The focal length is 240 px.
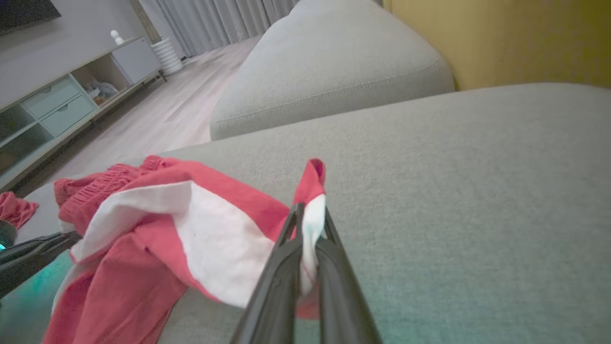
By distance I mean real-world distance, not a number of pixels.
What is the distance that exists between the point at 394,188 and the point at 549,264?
0.341ft

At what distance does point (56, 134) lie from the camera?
1644 millimetres

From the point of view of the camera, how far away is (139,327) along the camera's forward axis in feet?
0.500

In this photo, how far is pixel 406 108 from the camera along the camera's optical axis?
0.292 m

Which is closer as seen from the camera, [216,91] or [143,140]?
[143,140]

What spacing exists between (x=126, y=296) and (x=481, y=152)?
29.5cm

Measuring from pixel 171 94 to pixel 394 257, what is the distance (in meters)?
2.643

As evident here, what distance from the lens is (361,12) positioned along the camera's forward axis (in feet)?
2.599

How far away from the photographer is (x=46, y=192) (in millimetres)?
440

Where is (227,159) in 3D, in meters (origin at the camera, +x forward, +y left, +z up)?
(0.304, 0.101, 0.041)

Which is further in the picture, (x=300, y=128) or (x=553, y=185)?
(x=300, y=128)

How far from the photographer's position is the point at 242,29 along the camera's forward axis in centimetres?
315.3

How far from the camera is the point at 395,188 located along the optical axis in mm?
195

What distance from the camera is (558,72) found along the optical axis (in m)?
0.346

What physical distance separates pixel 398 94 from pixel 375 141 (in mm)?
279

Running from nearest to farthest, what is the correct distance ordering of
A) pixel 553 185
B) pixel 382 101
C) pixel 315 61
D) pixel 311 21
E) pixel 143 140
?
pixel 553 185, pixel 382 101, pixel 315 61, pixel 311 21, pixel 143 140

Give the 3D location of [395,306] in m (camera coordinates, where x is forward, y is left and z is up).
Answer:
(0.135, -0.051, -0.067)
